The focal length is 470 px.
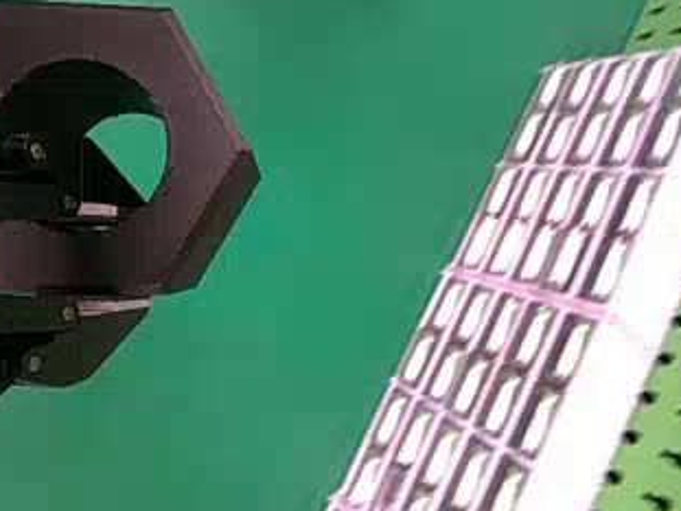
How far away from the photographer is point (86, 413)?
16.87 inches

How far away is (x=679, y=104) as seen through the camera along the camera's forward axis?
1.649ft

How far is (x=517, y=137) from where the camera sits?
651 mm

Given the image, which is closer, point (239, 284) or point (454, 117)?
point (239, 284)

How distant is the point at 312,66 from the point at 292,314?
26.5 centimetres

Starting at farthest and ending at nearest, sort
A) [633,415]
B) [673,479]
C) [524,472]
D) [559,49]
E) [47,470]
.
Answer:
[559,49] → [633,415] → [673,479] → [524,472] → [47,470]

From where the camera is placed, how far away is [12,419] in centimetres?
39.8

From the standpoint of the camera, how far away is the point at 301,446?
1.859ft

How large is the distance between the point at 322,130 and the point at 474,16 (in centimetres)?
26.3

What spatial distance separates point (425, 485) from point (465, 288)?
0.782ft

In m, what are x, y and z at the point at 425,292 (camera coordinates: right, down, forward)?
(0.114, 0.050, 0.634)

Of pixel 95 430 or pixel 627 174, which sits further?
pixel 627 174

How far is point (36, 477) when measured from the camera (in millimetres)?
415

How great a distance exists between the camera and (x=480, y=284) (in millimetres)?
593

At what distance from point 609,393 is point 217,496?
44.3 centimetres

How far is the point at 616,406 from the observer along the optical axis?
1.714ft

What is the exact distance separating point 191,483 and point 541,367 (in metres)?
0.389

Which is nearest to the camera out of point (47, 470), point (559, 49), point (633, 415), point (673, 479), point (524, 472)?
point (47, 470)

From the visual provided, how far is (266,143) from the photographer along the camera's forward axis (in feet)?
1.563

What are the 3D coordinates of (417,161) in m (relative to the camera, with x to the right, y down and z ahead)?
(0.095, -0.116, 0.586)

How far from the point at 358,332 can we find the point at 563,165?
326 millimetres

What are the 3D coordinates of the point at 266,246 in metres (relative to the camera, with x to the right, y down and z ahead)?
(-0.078, -0.009, 0.497)
